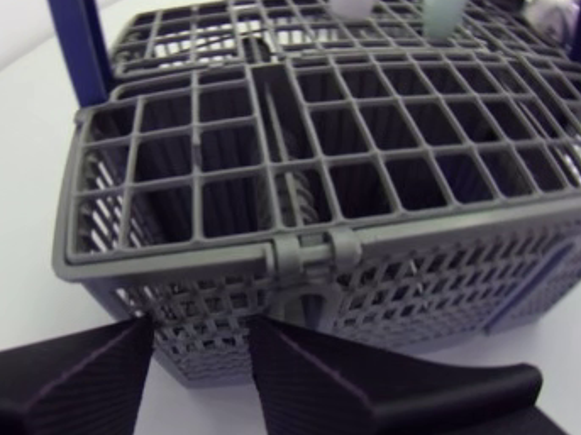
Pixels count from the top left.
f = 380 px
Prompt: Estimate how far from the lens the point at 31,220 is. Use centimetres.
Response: roughly 23.2 cm

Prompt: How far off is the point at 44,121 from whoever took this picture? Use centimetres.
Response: roughly 30.8 cm

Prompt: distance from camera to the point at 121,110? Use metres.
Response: roughly 0.112 m

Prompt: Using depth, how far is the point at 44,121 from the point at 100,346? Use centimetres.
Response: roughly 33.7 cm

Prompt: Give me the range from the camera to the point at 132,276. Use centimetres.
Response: roughly 7.8 cm

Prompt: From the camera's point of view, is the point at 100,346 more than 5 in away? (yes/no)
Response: no

